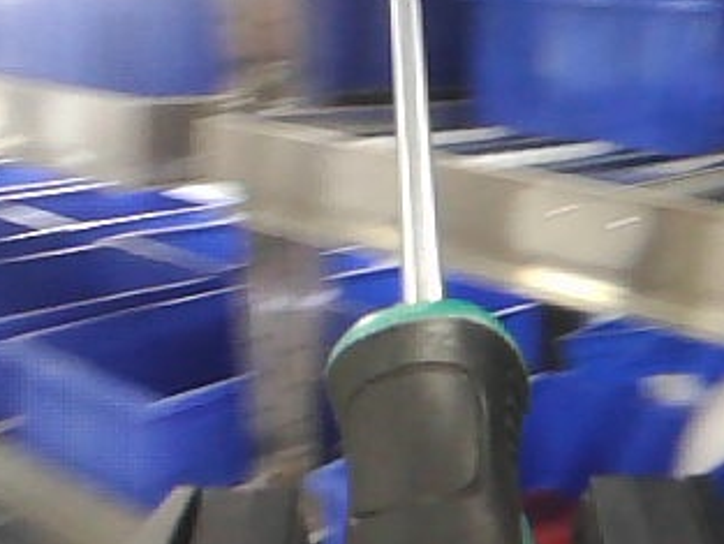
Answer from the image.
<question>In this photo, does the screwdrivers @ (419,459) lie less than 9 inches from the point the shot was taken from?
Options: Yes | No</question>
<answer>Yes</answer>
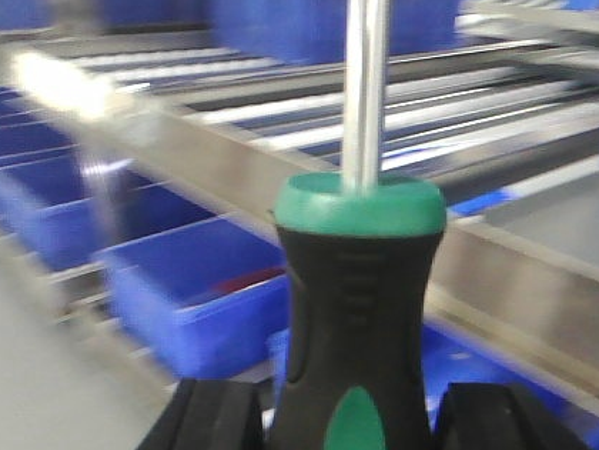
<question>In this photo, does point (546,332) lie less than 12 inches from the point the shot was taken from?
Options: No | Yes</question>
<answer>No</answer>
